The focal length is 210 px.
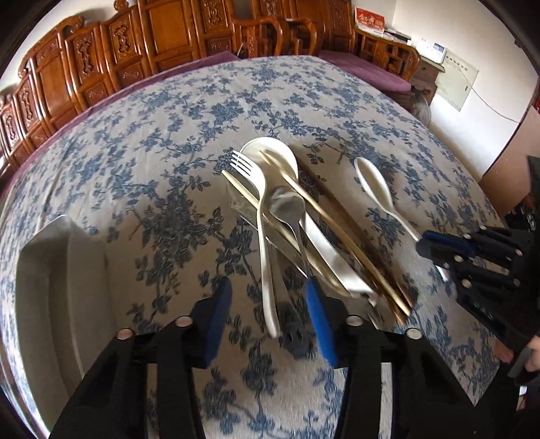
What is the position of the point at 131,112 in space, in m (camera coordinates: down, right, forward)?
(-0.226, -0.268, 0.288)

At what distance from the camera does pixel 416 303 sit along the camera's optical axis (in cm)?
13.9

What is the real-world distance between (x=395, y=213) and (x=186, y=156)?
23.6 centimetres

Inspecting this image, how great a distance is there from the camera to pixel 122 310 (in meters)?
0.13

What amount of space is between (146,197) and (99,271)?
0.09m

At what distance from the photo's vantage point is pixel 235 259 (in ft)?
0.52

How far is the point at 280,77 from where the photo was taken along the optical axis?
338mm

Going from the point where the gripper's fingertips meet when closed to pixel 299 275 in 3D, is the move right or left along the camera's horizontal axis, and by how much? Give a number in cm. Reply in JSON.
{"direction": "right", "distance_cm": 2.3}

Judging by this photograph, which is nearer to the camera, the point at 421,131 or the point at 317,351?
the point at 317,351

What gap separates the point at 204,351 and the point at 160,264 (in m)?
0.11

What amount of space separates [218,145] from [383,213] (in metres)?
0.20

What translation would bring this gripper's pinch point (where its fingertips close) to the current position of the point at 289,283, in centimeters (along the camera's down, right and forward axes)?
(0.5, 1.5, 2.0)

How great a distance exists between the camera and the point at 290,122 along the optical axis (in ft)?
0.82

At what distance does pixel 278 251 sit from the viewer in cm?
16.2

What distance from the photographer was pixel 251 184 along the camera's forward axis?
0.583ft

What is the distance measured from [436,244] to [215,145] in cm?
25.3

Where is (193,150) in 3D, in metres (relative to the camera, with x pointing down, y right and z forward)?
(-0.093, -0.090, 0.220)

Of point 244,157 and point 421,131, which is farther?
point 421,131

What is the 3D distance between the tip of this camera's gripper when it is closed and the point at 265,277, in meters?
0.01

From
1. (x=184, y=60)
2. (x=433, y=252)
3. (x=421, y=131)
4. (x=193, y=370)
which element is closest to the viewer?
(x=193, y=370)

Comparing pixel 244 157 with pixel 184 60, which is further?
pixel 184 60

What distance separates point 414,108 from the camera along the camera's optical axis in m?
1.04

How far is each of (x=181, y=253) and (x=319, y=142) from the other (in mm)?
195

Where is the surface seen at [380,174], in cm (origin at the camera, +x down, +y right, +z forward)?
(-5.8, 11.6, 19.0)

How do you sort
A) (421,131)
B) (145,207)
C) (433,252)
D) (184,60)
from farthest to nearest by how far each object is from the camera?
(184,60), (421,131), (145,207), (433,252)

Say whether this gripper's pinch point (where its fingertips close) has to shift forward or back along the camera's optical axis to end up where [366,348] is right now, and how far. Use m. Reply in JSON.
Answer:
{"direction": "back", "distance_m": 0.071}

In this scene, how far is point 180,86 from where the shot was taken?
0.33m
